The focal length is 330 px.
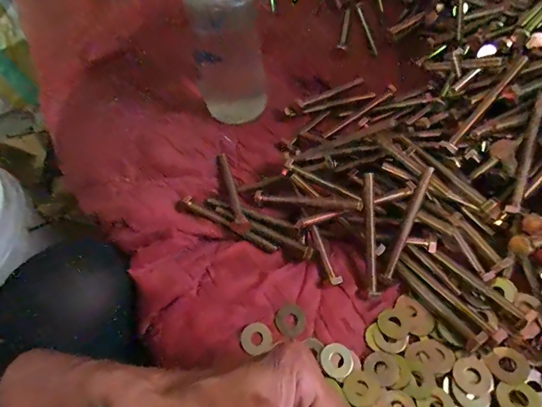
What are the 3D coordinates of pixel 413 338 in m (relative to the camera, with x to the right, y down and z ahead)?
(0.112, 0.106, 0.261)

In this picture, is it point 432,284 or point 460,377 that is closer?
point 460,377

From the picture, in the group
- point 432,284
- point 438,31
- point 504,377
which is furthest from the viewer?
point 438,31

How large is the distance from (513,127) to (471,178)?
0.175 ft

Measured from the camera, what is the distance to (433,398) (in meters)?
0.23

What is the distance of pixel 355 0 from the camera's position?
49.4 centimetres

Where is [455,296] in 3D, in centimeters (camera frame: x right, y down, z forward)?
(15.3, 7.7, 27.7)

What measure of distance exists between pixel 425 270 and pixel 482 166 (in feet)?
0.36

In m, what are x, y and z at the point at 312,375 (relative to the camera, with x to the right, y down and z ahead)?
(0.024, 0.100, 0.193)

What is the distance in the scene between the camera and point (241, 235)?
0.30 meters

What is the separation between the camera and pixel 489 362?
9.44 inches

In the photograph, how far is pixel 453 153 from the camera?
31.3 centimetres

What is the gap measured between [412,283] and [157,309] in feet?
0.72

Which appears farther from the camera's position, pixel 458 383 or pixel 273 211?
pixel 273 211

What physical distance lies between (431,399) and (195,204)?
0.792 feet

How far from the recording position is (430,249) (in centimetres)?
28.4

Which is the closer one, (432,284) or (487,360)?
(487,360)

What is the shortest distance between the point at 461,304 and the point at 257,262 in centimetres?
17.1

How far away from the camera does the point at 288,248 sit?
0.29 m

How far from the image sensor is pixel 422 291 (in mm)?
283

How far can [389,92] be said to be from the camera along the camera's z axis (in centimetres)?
37.9

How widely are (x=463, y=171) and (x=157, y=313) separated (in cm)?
30.2

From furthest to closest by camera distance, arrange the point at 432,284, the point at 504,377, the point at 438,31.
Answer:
1. the point at 438,31
2. the point at 432,284
3. the point at 504,377
